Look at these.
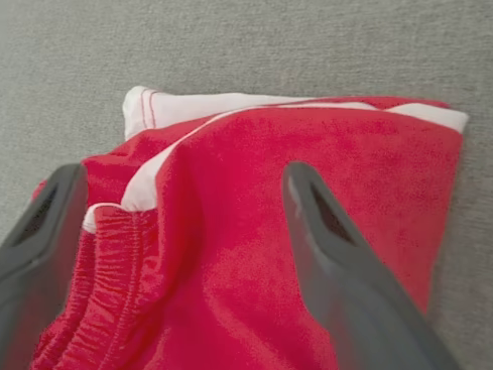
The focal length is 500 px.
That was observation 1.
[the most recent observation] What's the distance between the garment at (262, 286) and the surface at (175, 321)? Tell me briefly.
About 3.7 cm, straight-line.
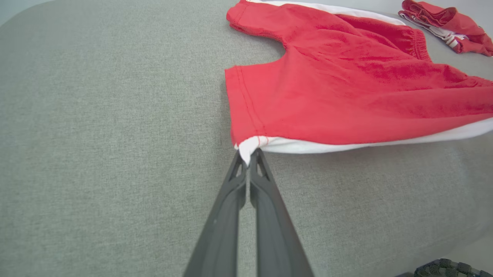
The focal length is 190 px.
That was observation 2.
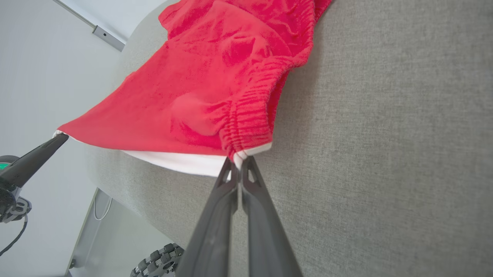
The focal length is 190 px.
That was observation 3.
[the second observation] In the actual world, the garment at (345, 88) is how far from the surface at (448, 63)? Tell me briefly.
Estimated: 27.5 cm.
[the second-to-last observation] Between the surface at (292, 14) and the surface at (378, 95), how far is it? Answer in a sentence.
It's about 17.5 cm.
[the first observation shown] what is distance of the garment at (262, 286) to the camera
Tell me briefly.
Depth: 16.0 cm.
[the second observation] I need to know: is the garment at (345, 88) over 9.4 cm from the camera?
yes
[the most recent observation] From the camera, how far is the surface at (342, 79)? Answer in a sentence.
It's about 12.8 cm away.
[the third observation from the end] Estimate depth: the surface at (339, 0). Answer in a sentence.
The depth is 19.5 cm.
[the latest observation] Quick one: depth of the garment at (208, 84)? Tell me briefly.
Approximately 19.5 cm.
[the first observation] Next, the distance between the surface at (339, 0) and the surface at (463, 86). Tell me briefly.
Roughly 6.2 cm in a straight line.
